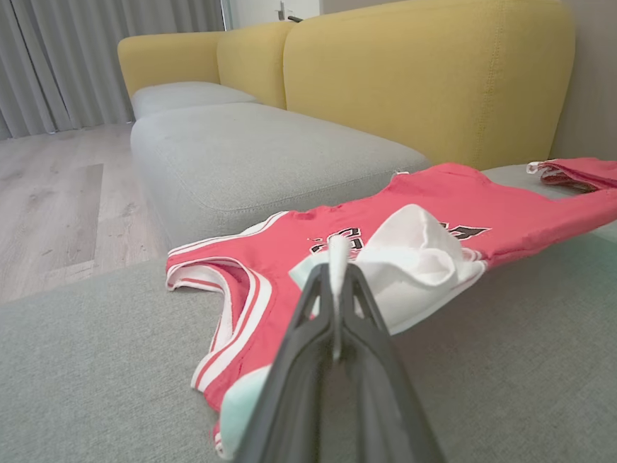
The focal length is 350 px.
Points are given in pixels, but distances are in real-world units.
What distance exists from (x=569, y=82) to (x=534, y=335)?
812 mm

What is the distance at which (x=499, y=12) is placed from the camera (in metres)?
0.658

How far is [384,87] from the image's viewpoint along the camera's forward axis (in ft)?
3.144

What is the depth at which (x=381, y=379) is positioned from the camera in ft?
0.217

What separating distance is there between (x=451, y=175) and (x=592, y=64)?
599 millimetres

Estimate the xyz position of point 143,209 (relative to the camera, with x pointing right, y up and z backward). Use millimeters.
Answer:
(-660, 86, -1440)

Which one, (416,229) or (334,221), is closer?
(416,229)

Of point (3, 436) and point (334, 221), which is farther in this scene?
point (334, 221)

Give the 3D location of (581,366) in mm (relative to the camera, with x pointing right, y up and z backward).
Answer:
(182, -90, -209)

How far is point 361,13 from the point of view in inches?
42.24

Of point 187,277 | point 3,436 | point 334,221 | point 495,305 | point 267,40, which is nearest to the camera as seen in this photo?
point 3,436

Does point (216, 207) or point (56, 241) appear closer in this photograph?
point (216, 207)

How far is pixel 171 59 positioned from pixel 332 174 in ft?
7.536

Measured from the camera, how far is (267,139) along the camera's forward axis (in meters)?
0.848

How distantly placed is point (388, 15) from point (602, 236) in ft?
2.759

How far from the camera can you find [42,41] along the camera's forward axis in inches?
108.79

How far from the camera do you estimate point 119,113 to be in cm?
316.0

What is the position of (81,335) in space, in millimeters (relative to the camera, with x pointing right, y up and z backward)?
(-178, -82, -275)

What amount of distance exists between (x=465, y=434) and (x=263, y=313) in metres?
0.149

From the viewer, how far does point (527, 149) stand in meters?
0.794

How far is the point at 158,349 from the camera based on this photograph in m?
0.250

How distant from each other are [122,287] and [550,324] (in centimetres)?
37.4

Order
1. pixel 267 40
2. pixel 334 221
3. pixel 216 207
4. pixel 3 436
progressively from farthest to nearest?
pixel 267 40 > pixel 216 207 > pixel 334 221 > pixel 3 436
